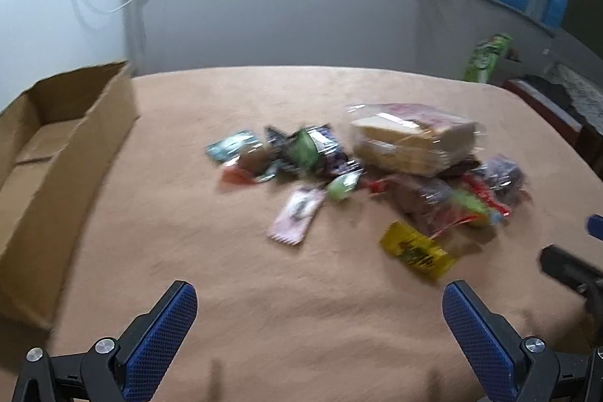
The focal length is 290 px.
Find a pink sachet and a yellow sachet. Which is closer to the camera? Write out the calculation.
Pink sachet: at (296, 215), depth ~ 19.6 cm
Yellow sachet: at (416, 251), depth ~ 17.4 cm
Compare the depths: 17.4 < 19.6
Closer: yellow sachet
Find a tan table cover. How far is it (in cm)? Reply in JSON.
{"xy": [307, 382], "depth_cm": 12.5}
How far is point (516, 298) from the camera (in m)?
0.170
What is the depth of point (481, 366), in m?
0.069
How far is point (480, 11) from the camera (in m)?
0.723
